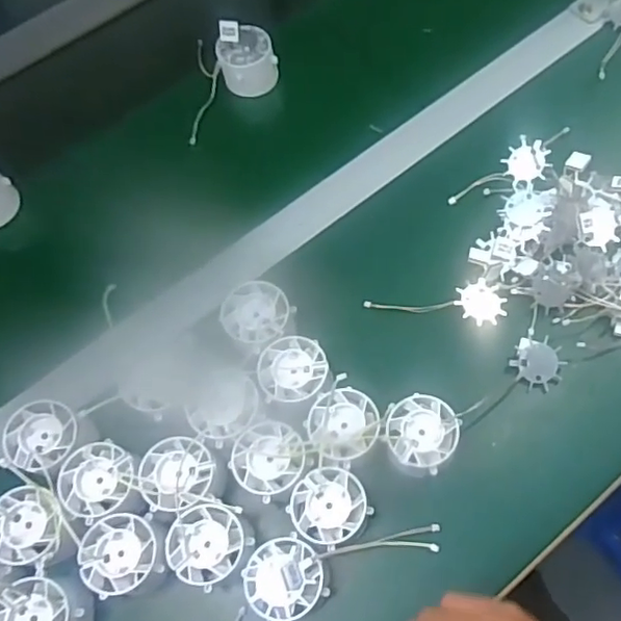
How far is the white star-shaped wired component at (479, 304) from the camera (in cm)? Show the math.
Endpoints: (466, 285), (496, 324)
Actual size ≈ 3.9 cm
Apparent size = √((496 − 466)² + (324 − 285)²) = 49 px
Focal length ≈ 610 px
Distance from the camera = focal length × actual size ÷ apparent size = 610 × 3.9 ÷ 49 = 48.6 cm
